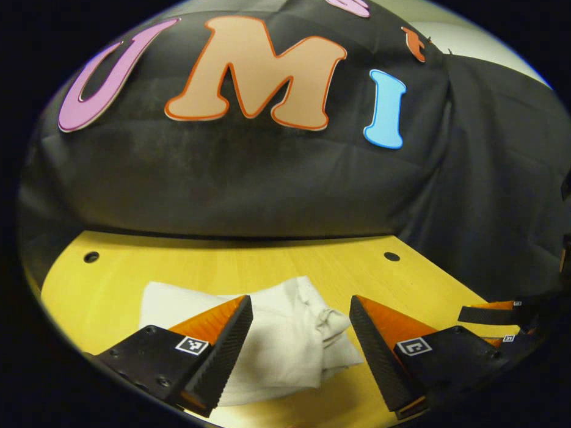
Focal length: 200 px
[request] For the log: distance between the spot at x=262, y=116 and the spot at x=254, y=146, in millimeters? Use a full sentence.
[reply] The direct distance between the spot at x=262, y=116 and the spot at x=254, y=146 works out to 69 mm.
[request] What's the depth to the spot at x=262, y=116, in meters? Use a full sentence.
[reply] The depth of the spot at x=262, y=116 is 0.319 m.
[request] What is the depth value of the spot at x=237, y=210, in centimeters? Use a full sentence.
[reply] In camera coordinates, the spot at x=237, y=210 has a depth of 40.1 cm.
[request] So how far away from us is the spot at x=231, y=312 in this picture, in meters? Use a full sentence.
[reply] From the lens, the spot at x=231, y=312 is about 0.116 m away.
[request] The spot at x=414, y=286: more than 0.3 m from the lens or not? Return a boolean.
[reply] True
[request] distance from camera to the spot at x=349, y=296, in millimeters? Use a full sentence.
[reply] The spot at x=349, y=296 sits 334 mm from the camera.
